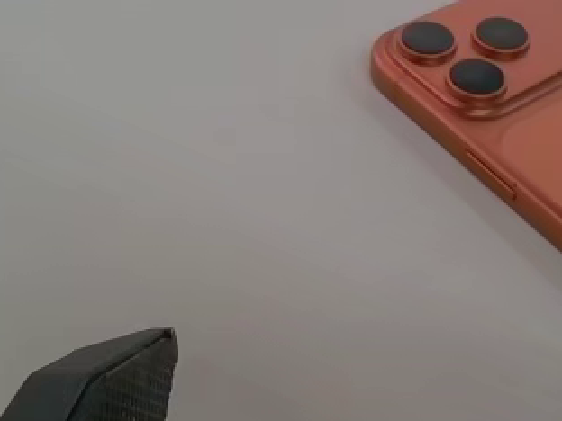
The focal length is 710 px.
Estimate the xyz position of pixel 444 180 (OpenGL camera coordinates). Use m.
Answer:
(0.042, 0.008, -0.183)

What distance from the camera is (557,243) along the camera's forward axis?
16.4 centimetres

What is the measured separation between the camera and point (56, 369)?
0.264 ft

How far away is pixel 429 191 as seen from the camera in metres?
0.181

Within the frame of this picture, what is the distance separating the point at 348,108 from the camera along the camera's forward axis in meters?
0.203

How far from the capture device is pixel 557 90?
0.194 metres

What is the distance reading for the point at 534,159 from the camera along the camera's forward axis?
0.585 feet

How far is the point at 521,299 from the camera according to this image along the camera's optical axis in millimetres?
156

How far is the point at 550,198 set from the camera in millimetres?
165

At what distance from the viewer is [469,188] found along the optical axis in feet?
0.592

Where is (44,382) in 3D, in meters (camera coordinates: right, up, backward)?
(-0.025, -0.018, -0.076)

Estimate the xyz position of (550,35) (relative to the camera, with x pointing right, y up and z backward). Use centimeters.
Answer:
(7.6, 5.0, -20.1)
